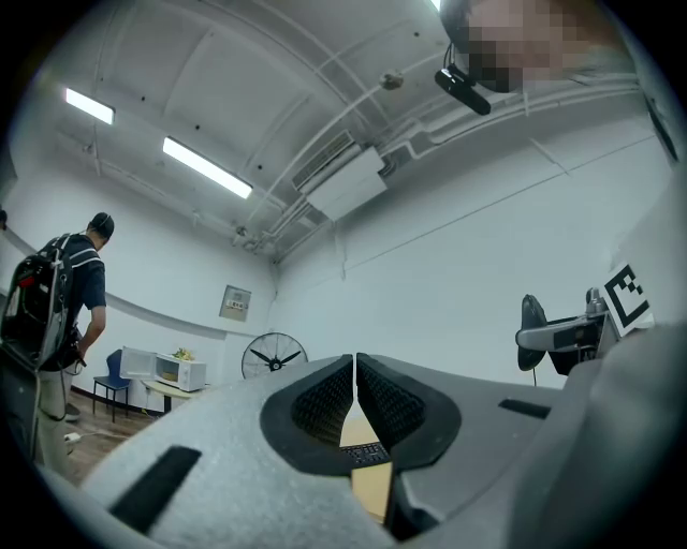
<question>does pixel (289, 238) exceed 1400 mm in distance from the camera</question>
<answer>yes</answer>
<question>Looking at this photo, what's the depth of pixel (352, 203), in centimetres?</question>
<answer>185.3 cm</answer>
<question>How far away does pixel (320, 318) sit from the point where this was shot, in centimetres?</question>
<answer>190.8 cm</answer>
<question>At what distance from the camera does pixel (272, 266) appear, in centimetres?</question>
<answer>312.0 cm</answer>
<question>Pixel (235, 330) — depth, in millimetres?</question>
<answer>2199 mm</answer>
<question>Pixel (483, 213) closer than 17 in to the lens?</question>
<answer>no</answer>
